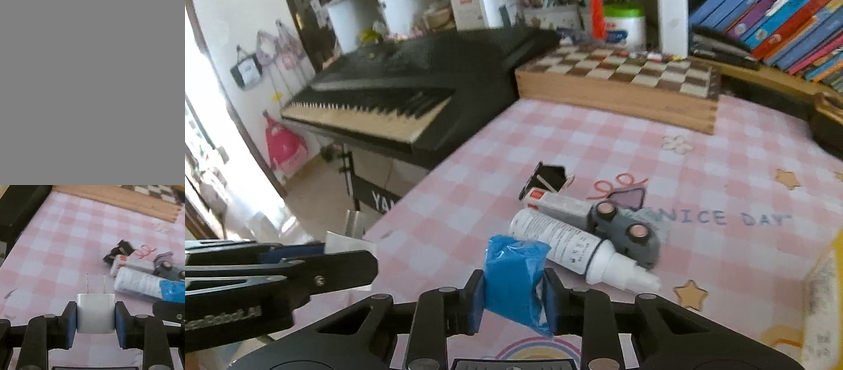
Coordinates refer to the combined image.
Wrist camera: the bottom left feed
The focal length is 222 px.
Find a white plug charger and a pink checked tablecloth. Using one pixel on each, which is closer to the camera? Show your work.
White plug charger: pixel (95, 313), depth ≈ 12.5 cm
Pink checked tablecloth: pixel (73, 241), depth ≈ 35.2 cm
Comparison: 12.5 < 35.2
Closer: white plug charger
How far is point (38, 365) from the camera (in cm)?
6.3
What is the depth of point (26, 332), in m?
0.084
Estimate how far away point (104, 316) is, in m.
0.125
